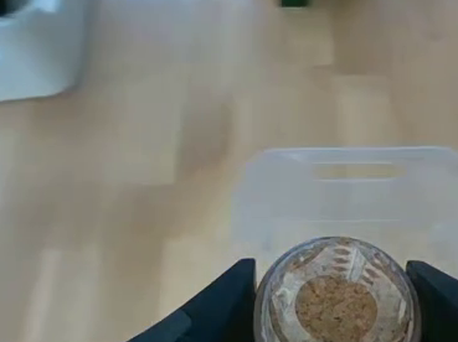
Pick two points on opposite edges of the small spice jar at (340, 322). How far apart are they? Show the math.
True span ≈ 3.7 cm
Edges: (255, 322), (420, 322)
Apparent span = 420 − 255 = 165 px
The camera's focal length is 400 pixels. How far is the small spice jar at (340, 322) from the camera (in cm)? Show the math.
Depth = focal length × true span / apparent span = 400 × 3.7 / 165 = 9.0 cm
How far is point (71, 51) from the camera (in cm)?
36.6
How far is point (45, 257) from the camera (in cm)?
29.9
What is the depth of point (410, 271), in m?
0.099
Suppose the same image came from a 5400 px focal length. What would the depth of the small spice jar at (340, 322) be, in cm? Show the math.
Depth = focal length × true span / apparent span = 5400 × 3.7 / 165 = 121.1 cm
